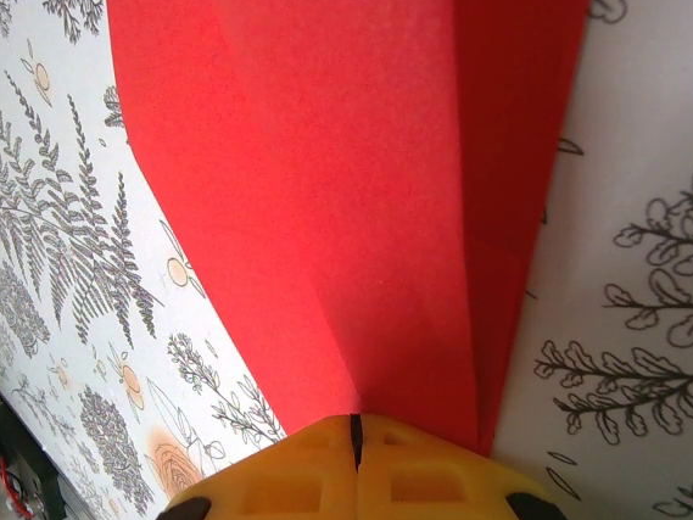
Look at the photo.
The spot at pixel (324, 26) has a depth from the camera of 69 mm.
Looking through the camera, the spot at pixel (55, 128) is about 143 mm away.
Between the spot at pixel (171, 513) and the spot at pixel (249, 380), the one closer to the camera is the spot at pixel (171, 513).
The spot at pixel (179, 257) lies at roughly 120 mm from the camera.
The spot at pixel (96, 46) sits 114 mm from the camera.
